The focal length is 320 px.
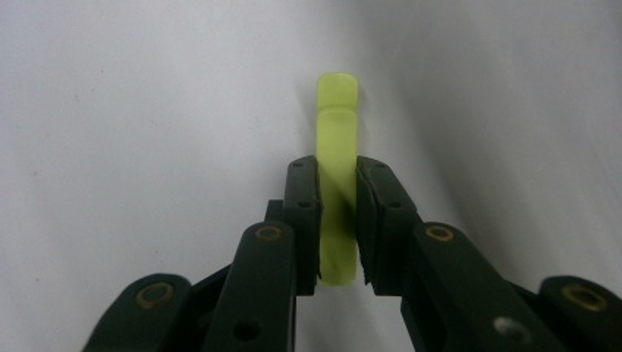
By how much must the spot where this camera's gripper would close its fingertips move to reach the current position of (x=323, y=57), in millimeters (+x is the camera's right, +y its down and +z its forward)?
(-4, -48, 0)

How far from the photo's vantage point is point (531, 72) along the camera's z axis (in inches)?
4.41

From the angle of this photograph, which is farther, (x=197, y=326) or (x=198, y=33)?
(x=198, y=33)

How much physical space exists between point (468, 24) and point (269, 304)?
115mm

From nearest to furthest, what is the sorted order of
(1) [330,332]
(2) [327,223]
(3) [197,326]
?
(3) [197,326] < (2) [327,223] < (1) [330,332]

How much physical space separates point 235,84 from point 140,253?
6.8 centimetres

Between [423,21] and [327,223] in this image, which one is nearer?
[327,223]

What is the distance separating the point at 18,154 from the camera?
0.112m

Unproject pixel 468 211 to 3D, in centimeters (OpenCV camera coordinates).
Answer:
(5.6, 1.3, 11.1)

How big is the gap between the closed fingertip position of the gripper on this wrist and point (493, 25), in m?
0.082

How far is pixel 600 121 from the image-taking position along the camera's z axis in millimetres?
111

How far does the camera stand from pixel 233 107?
11.2 cm

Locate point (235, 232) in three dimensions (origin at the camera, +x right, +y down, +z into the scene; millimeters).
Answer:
(-26, 20, 111)

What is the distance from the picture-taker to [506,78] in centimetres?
11.2

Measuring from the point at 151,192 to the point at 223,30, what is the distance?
0.063 metres

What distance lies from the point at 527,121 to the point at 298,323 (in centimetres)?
10.7

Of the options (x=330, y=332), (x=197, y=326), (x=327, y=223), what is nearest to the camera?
(x=197, y=326)

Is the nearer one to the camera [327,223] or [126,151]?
[327,223]

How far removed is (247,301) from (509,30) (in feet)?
0.408

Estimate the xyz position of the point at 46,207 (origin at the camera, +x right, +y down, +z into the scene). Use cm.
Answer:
(-9.3, 1.1, 11.2)

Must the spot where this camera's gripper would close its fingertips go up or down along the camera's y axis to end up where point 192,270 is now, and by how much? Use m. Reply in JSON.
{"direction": "down", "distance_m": 0.027}

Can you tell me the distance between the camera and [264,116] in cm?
11.2

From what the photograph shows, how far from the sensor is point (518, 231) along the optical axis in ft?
0.365

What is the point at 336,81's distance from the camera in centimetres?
9.0

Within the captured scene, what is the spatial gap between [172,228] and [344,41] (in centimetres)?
8.9

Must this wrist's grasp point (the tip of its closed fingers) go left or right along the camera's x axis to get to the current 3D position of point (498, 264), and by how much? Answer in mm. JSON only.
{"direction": "right", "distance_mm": 57}

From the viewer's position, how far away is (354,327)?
0.111 meters
